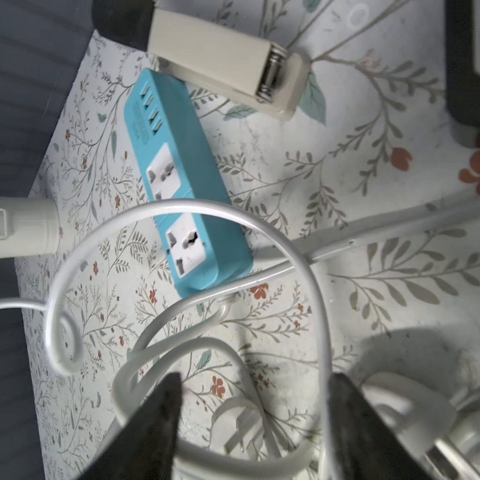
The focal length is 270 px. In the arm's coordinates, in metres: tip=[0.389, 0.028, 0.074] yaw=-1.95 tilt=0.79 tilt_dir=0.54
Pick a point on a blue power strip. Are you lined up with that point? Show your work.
Blue power strip: pixel (205, 242)
Spot straight below the gripper: (336, 334)
Offset right in the image: about -0.070 m
Offset up in the image: about 0.045 m
Image right, in the arm's axes = (cos(yaw), sin(yaw)) = (cos(-1.95), sin(-1.95)) = (-0.370, -0.929)
Image up, in the arm's axes = (-sin(yaw), cos(yaw)) = (0.929, -0.370)
Move = offset right * image right + offset up * image up = -0.070 * (-0.370, -0.929) + 0.045 * (0.929, -0.370) = (0.068, 0.048) m
New position = tip + move = (0.389, 0.028) + (0.068, 0.048) = (0.457, 0.076) m
Distance to move = sqrt(0.068^2 + 0.048^2) = 0.083 m
Lined up (within 0.02 m)? 0.083 >= 0.02, so no
